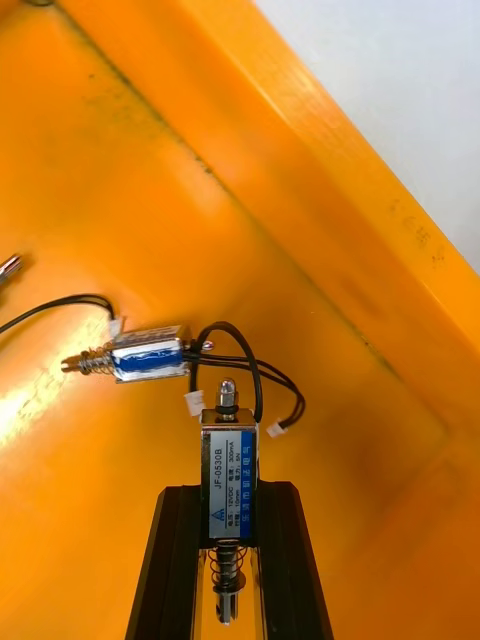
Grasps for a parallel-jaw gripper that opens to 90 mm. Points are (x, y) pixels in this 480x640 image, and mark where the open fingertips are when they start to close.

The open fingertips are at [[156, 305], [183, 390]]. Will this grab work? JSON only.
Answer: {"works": true}

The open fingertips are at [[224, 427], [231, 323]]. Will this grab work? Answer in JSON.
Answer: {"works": false, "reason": "slips"}

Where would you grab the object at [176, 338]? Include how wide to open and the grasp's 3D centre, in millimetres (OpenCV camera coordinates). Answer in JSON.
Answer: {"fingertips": [[164, 406], [179, 299]], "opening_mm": 45, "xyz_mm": [-24, 18, 164]}

